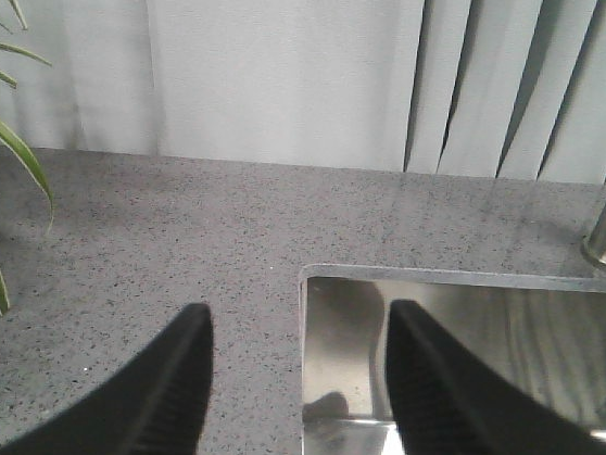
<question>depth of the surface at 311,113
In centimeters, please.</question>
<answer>around 60.3 cm</answer>
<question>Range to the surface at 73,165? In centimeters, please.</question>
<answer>around 60.1 cm</answer>
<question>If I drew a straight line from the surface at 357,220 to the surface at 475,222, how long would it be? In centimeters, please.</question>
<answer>around 12.5 cm</answer>
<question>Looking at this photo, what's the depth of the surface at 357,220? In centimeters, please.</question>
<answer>around 55.1 cm</answer>
